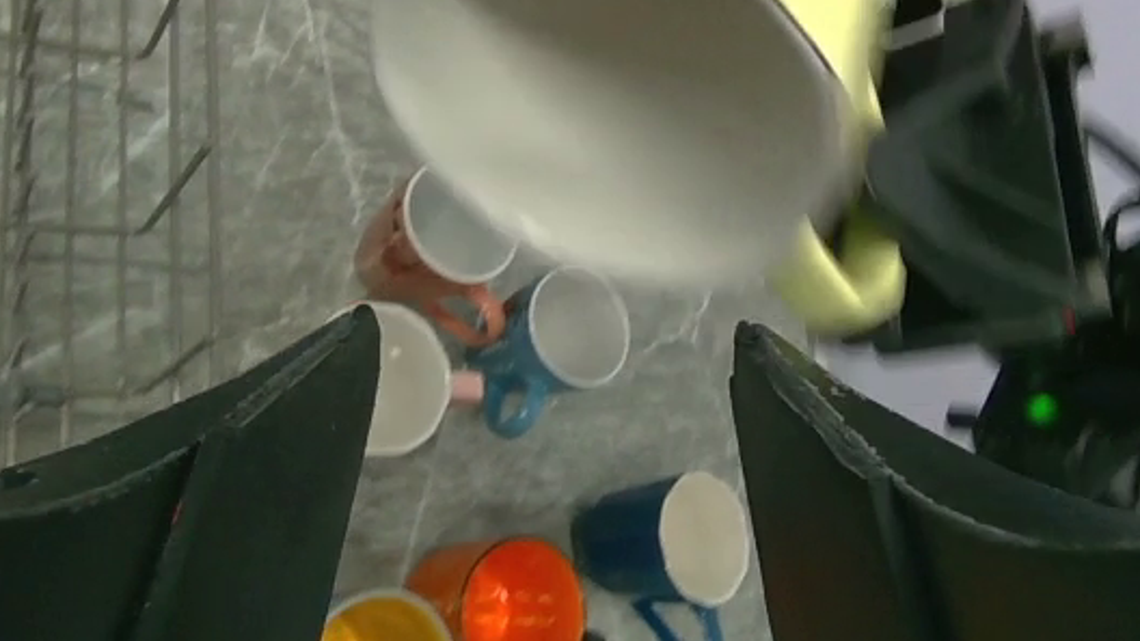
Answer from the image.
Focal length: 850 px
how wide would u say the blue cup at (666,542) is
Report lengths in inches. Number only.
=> 4.1
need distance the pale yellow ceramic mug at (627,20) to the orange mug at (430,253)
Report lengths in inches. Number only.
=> 16.6
